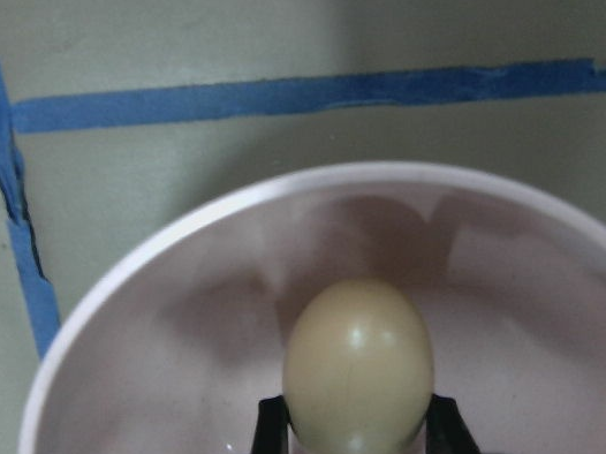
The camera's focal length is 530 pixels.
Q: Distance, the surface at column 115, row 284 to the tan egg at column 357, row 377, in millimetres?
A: Approximately 65 millimetres
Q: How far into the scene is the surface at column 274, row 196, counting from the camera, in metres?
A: Approximately 0.094 metres
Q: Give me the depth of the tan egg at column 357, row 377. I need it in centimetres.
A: Approximately 13.3 centimetres
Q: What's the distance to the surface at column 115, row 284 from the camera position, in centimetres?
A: Approximately 9.7 centimetres
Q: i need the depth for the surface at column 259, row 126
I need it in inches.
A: Approximately 6.3 inches
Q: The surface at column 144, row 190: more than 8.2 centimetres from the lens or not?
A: Yes
